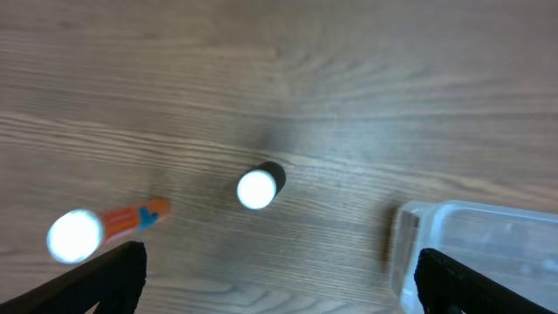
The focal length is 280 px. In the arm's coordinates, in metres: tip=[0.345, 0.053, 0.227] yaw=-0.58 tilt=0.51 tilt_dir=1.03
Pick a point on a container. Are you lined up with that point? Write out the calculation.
Container: pixel (499, 239)
Going straight down, the gripper lands at: (284, 198)
Offset right in the image ~ 0.247 m
Offset up in the image ~ -0.045 m
Image right, in the arm's axes = (cos(yaw), sin(yaw)) = (cos(-0.58), sin(-0.58)) = (0.836, -0.548)
Image up, in the arm's axes = (-sin(yaw), cos(yaw)) = (0.548, 0.836)
Move = offset right * image right + offset up * image up = 0.247 * (0.836, -0.548) + (-0.045) * (0.548, 0.836) = (0.182, -0.173) m
Target = tip + move = (0.345, 0.053) + (0.182, -0.173) = (0.527, -0.120) m
Distance to move = sqrt(0.182**2 + (-0.173)**2) = 0.251 m
Lined up (within 0.02 m)? 0.251 >= 0.02, so no
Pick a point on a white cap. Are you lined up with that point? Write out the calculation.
White cap: pixel (74, 236)
Going straight down, the gripper lands at: (284, 198)
Offset right in the image ~ -0.144 m
Offset up in the image ~ -0.016 m
Image right, in the arm's axes = (cos(yaw), sin(yaw)) = (cos(-0.58), sin(-0.58)) = (0.836, -0.548)
Image up, in the arm's axes = (-sin(yaw), cos(yaw)) = (0.548, 0.836)
Move = offset right * image right + offset up * image up = -0.144 * (0.836, -0.548) + (-0.016) * (0.548, 0.836) = (-0.129, 0.066) m
Target = tip + move = (0.345, 0.053) + (-0.129, 0.066) = (0.216, 0.119) m
Distance to move = sqrt((-0.129)**2 + 0.066**2) = 0.145 m
Lined up (within 0.02 m)? 0.145 >= 0.02, so no
